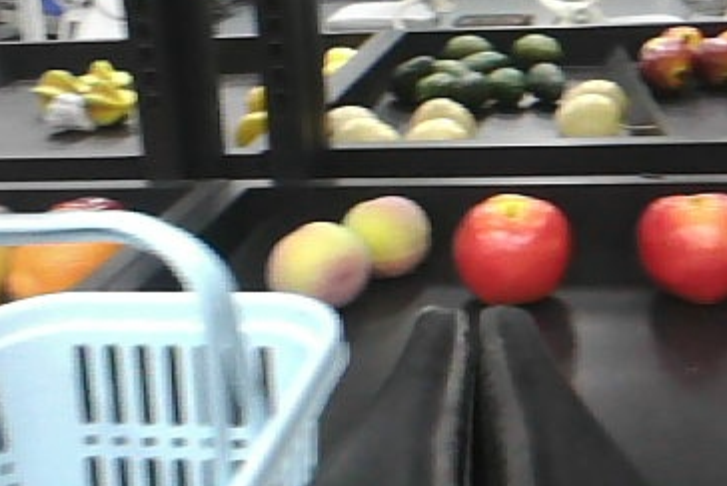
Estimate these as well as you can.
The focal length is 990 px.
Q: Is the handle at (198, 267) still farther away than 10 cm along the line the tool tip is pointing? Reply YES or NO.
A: YES.
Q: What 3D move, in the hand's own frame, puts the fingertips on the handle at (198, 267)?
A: 94 mm left, then 100 mm down, then 212 mm forward.
